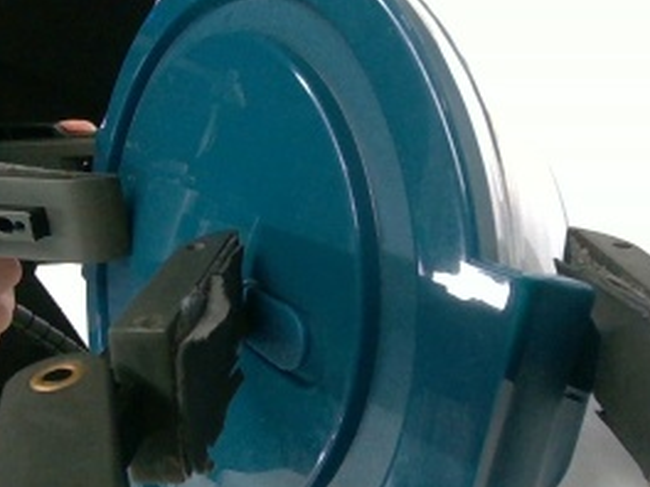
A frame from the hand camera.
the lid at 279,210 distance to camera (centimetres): 9.0
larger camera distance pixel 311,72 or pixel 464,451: pixel 311,72
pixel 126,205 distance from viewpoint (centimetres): 15.0
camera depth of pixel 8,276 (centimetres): 20.7
